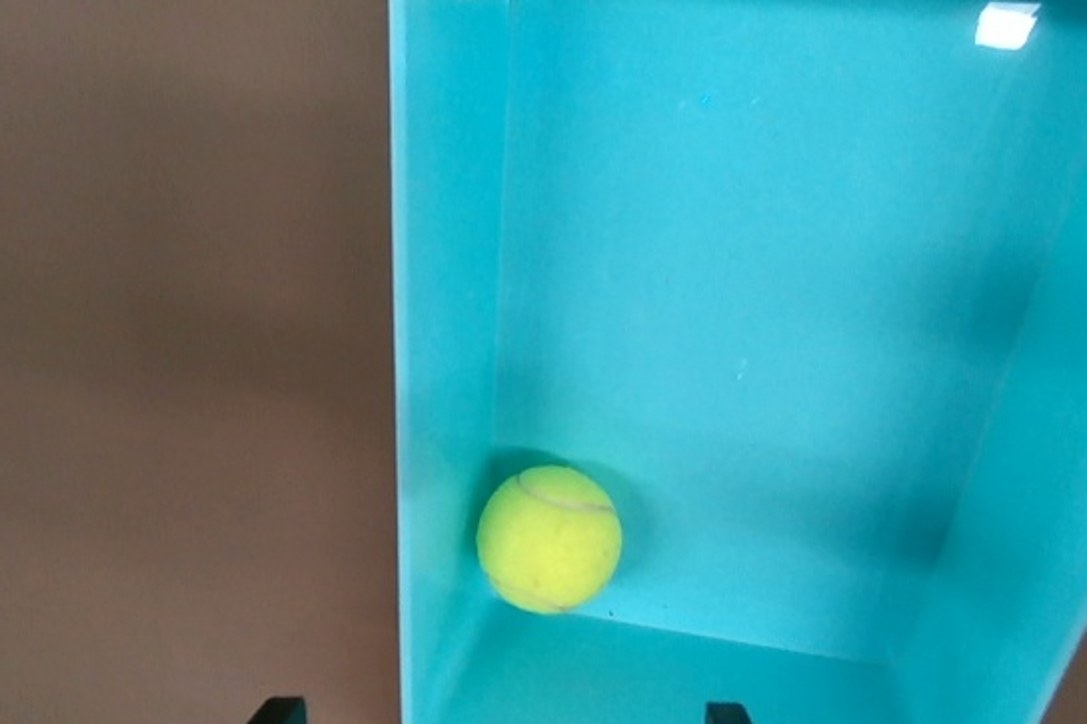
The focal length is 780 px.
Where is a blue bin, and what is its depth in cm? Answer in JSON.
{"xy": [808, 253], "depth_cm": 30.7}
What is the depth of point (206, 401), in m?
0.389
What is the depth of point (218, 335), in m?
0.371
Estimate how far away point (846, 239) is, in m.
0.302
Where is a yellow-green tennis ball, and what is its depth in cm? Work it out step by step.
Pixel: (550, 539)
Edge pixels: (517, 475), (581, 602)
Apparent size = √((581 - 517)² + (602 - 475)²) = 142 px
Real size ≈ 6.1 cm
Distance from the camera = focal length · real size / apparent size = 780 · 6.1 / 142 = 33.5 cm
